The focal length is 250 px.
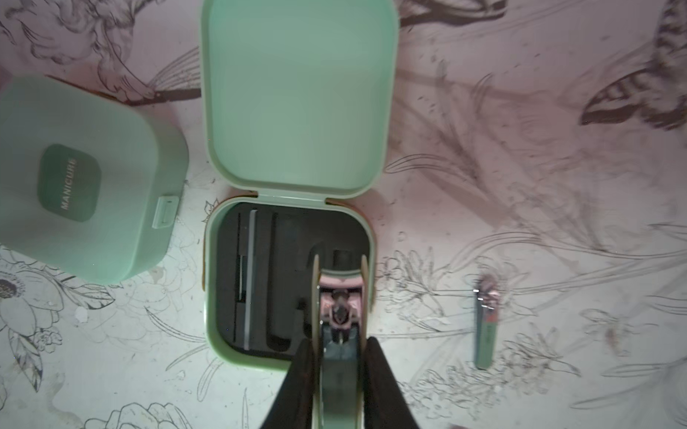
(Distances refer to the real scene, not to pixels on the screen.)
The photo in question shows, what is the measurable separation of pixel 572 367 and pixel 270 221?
0.223m

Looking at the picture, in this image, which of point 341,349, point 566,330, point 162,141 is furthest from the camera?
point 566,330

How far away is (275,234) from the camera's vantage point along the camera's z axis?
0.160 m

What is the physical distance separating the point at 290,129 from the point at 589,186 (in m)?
0.190

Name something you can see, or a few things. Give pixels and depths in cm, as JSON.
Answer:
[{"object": "open case", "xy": [211, 320], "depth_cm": 16.7}]

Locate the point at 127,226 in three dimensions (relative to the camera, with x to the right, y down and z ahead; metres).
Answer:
(-0.133, 0.007, 0.150)

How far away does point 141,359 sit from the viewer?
0.190m

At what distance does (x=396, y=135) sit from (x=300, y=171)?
0.066 m

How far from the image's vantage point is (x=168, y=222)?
0.548ft

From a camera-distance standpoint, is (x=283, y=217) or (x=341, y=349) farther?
(x=283, y=217)

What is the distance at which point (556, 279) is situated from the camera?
0.547 feet

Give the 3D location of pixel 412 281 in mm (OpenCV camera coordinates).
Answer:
(47, 43, 172)

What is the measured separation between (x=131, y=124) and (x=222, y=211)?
0.068 metres

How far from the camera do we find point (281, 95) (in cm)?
14.9

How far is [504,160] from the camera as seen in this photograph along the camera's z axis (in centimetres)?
16.0

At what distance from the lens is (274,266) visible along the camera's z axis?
162mm

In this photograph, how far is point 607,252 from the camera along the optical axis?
0.536 feet

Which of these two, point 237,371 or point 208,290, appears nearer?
point 208,290
